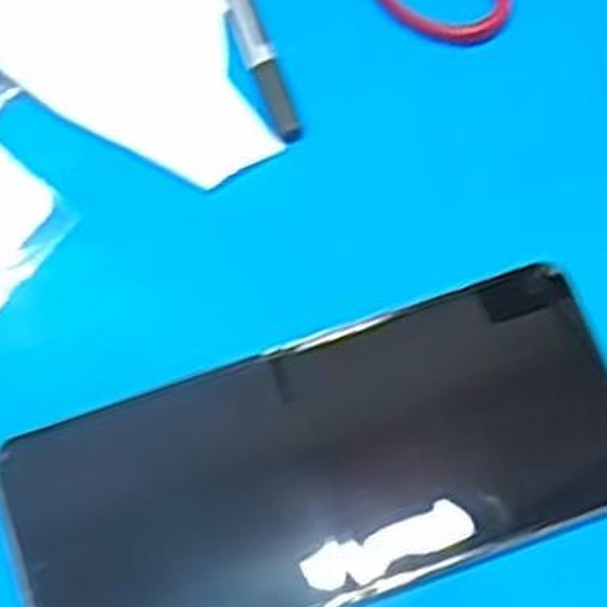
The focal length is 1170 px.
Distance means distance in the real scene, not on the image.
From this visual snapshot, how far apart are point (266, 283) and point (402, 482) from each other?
6.9cm

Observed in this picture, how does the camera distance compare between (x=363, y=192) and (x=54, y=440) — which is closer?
(x=54, y=440)

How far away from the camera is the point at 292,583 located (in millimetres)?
311

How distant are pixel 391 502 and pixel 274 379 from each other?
4.6cm

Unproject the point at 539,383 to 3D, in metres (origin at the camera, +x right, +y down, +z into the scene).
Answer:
(0.064, 0.022, 0.314)

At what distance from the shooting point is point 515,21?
35.2 centimetres

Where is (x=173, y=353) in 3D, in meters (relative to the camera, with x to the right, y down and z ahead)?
(-0.036, 0.014, 0.331)

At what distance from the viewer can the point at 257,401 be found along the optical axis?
0.321 meters

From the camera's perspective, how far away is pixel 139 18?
35.7 centimetres

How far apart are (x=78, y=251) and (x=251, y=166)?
0.179 feet

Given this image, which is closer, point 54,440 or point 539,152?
point 54,440

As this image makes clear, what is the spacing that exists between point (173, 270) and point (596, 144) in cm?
12.7

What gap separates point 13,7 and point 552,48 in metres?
0.158

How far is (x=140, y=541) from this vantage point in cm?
30.8

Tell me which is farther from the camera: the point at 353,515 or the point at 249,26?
the point at 249,26

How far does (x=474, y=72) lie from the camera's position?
0.347 metres

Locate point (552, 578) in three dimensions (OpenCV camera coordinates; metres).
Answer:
(0.071, 0.078, 0.325)

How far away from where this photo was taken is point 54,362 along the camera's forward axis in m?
0.327

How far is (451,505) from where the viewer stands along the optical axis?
31.3 centimetres

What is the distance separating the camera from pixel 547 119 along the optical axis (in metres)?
0.341

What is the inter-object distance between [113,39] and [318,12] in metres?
0.061
